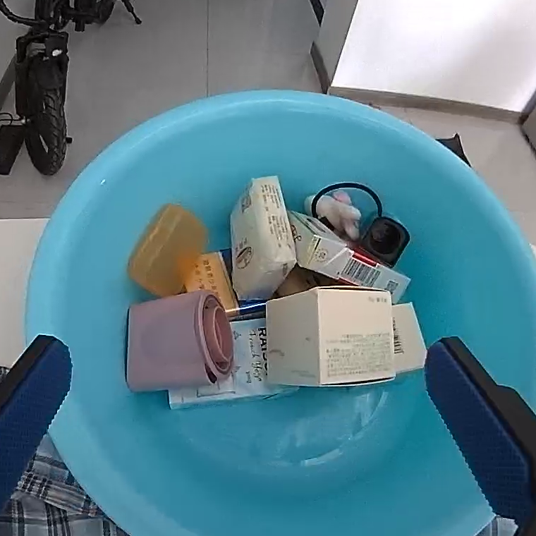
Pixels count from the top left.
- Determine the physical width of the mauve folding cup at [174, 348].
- 7.0 cm
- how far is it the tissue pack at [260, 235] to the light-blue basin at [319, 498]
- 17.7 cm
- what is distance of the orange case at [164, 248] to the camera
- 28.0 cm
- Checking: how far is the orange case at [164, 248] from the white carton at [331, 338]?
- 12.2 cm
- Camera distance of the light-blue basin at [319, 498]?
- 22.7 cm
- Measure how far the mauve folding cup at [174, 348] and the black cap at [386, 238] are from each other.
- 16.2 cm
